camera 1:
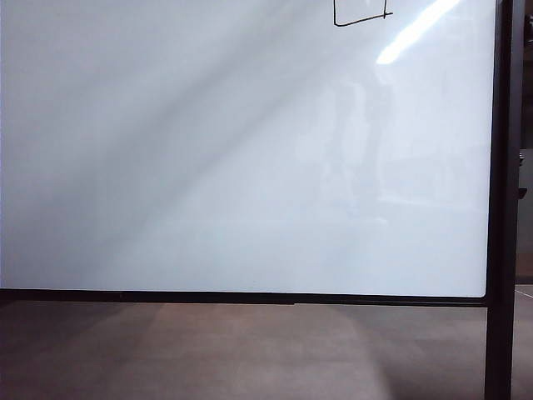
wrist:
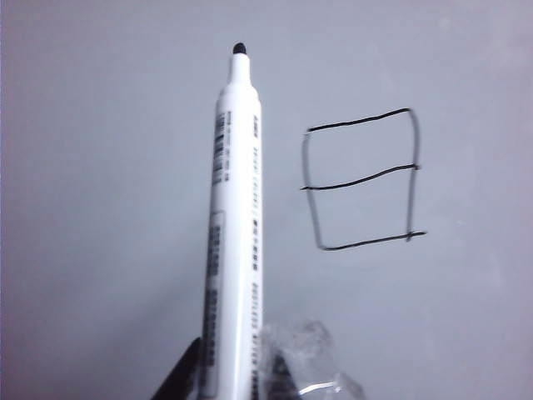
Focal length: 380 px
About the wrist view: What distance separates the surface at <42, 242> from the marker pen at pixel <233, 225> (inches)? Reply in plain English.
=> Straight-line distance, the surface at <42, 242> to the marker pen at pixel <233, 225>: 16.9in.
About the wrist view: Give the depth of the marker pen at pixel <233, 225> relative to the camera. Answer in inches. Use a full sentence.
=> Looking through the camera, the marker pen at pixel <233, 225> is about 3.9in away.
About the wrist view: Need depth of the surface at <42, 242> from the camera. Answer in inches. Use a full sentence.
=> The z-distance from the camera to the surface at <42, 242> is 17.4in.
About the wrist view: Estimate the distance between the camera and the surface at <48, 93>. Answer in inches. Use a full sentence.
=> Measured from the camera, the surface at <48, 93> is 14.2in away.
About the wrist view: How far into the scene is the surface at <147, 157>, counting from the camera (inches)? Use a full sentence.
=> The surface at <147, 157> lies at roughly 14.1in from the camera.
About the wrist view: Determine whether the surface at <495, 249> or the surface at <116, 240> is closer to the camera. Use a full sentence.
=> Of the surface at <495, 249> and the surface at <116, 240>, the lower depth value goes to the surface at <495, 249>.
